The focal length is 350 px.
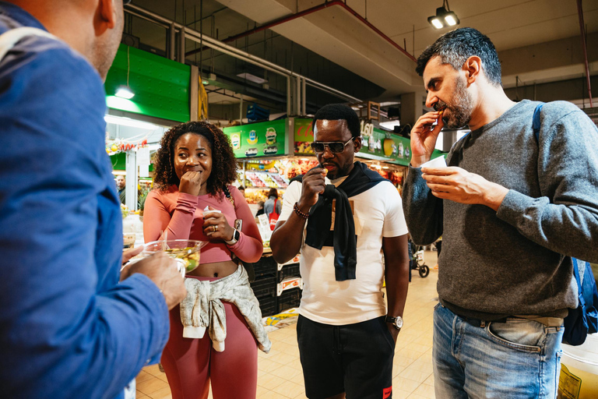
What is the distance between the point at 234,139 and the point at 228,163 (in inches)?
291

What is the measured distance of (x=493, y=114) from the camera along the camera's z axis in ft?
4.74

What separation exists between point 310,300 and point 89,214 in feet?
4.65

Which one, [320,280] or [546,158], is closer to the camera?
[546,158]

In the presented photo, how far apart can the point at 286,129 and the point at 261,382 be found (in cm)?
606

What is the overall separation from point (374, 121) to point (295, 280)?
26.2 feet

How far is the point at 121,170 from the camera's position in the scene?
34.5 feet

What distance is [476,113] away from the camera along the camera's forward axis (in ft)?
4.80

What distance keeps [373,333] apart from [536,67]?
10.3 m

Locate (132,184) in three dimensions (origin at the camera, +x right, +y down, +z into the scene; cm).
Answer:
(-272, -25, 579)

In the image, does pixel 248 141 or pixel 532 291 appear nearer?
pixel 532 291

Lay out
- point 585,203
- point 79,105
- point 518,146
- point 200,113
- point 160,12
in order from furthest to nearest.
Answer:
point 160,12, point 200,113, point 518,146, point 585,203, point 79,105

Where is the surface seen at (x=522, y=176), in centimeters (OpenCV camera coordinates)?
(81, -8, 129)

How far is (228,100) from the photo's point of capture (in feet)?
47.7

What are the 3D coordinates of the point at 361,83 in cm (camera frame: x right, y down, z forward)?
(221, -408, 1249)

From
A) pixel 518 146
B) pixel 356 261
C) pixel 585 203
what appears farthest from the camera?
pixel 356 261

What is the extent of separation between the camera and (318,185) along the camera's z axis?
72.0 inches

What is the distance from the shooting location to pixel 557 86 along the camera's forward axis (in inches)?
438

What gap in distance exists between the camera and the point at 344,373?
175 cm

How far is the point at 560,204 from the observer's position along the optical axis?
1.14 meters

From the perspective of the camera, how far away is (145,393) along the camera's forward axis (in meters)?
3.13

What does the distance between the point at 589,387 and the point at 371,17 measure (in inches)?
304

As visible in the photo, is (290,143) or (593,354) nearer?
(593,354)
